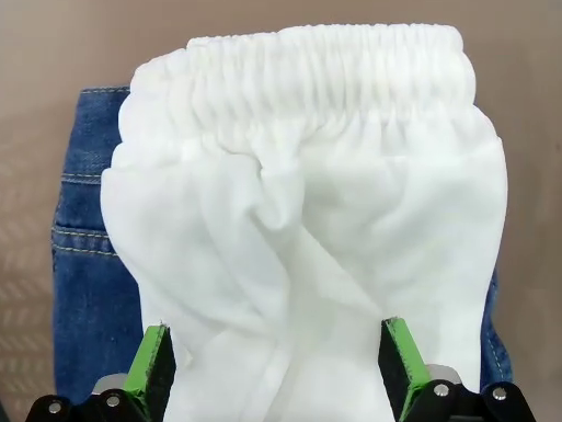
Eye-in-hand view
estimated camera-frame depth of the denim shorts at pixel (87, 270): 7in
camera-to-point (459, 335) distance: 5in
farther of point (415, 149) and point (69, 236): Point (69, 236)
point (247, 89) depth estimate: 4in
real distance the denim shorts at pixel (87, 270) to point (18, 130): 4in
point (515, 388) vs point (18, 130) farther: Point (18, 130)
